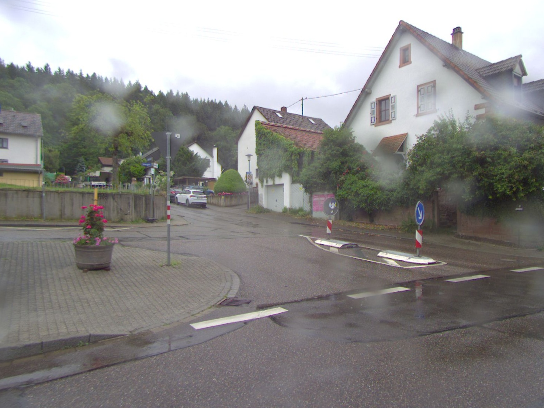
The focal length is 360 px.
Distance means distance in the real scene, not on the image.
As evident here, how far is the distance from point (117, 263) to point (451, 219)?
16.8 m

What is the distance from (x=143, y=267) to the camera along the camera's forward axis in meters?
7.68

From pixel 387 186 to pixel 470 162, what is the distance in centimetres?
510

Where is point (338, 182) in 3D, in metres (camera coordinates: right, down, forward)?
(3.90, -1.23, 21.75)

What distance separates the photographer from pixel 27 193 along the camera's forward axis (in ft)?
48.0

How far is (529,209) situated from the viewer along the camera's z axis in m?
14.9

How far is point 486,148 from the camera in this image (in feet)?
48.4

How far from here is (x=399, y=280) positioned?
1049 cm

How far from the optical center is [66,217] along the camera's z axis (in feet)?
50.9

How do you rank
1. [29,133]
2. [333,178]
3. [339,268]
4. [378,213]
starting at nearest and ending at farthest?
[339,268]
[378,213]
[333,178]
[29,133]

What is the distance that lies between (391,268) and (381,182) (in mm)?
9597

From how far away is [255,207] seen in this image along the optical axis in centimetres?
2828

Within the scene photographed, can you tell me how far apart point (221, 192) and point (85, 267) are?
86.4 feet

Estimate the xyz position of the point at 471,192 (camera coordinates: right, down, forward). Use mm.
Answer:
(8159, -436, 15211)

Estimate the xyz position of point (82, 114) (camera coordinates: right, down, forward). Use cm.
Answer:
(-1130, -510, 2116)

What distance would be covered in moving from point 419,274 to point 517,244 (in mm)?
7172

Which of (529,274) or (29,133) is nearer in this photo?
(529,274)

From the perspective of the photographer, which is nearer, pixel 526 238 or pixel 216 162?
pixel 526 238

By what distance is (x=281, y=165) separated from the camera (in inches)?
1073

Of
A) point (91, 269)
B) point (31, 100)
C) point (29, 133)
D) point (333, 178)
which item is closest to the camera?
point (31, 100)

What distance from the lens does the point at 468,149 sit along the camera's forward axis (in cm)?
1507

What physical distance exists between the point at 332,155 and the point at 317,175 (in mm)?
1742

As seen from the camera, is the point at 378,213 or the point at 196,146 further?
the point at 196,146
